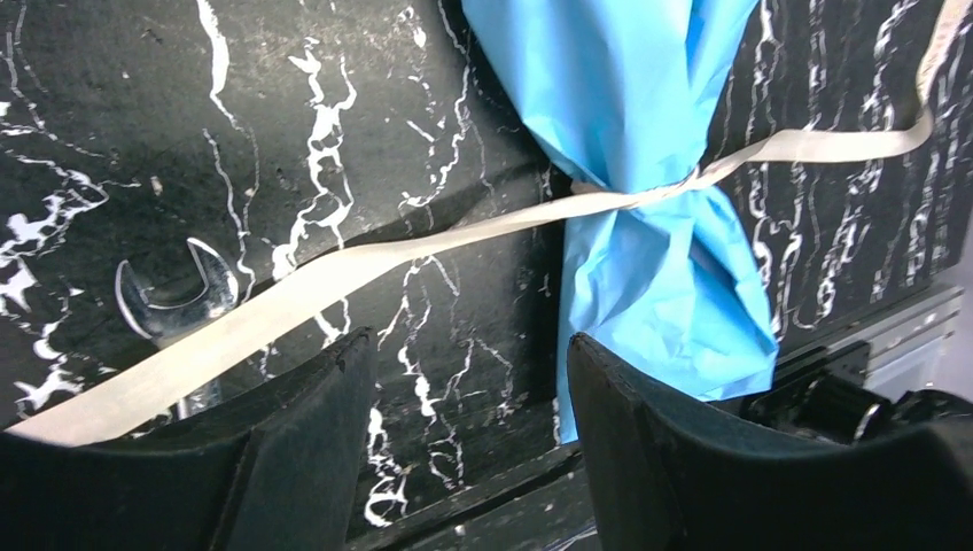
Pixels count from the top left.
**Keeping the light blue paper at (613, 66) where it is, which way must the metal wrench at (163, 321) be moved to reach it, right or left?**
Right.

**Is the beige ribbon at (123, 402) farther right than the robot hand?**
No.

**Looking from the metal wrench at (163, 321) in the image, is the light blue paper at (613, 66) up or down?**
Up.

